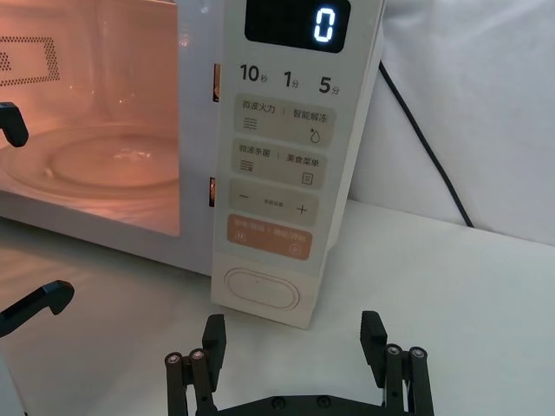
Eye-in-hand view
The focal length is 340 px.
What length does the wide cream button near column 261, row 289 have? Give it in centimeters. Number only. 5.7
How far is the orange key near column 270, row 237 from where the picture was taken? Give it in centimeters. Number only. 23.3
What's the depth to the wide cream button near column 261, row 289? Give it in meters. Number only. 0.255
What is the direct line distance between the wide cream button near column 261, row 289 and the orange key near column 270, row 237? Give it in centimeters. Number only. 4.7
